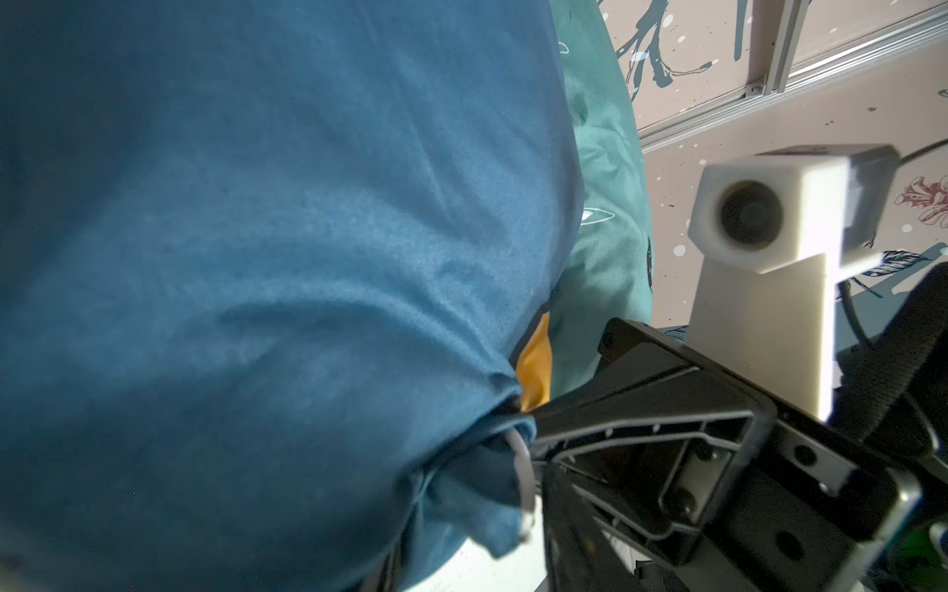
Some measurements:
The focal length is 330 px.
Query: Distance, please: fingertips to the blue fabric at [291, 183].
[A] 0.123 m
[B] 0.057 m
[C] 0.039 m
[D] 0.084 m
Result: [D] 0.084 m
